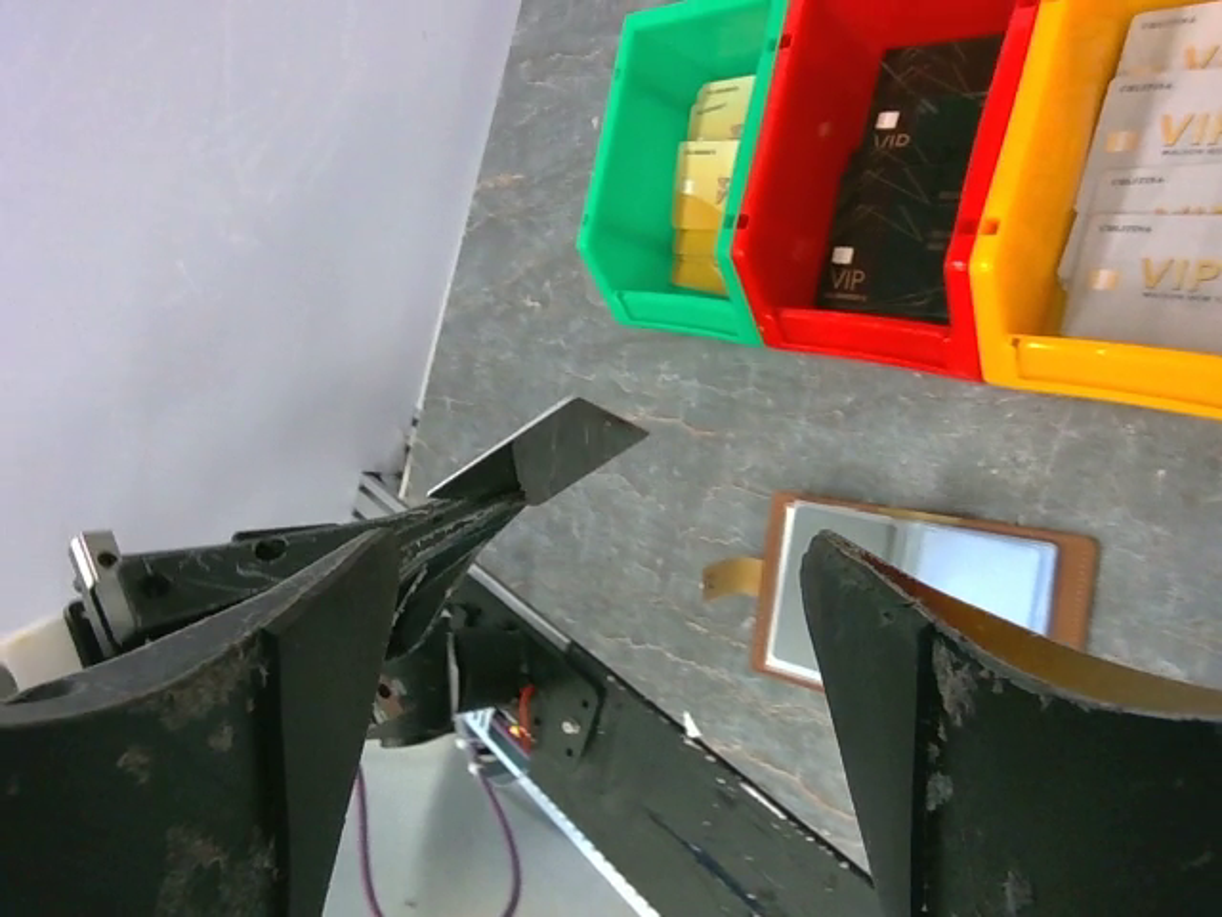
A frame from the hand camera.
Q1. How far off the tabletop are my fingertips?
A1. 27.9 cm

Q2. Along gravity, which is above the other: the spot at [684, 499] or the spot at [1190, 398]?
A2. The spot at [1190, 398]

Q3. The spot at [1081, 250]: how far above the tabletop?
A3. 1.7 cm

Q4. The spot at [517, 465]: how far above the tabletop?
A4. 22.9 cm

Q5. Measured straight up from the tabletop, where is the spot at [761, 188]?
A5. 7.9 cm

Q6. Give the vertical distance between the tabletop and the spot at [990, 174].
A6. 8.1 cm

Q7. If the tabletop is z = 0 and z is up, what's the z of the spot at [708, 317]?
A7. 3.9 cm

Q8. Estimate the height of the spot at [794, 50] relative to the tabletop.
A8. 8.0 cm

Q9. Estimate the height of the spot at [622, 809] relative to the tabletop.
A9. 0.0 cm

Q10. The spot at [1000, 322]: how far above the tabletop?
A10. 5.9 cm

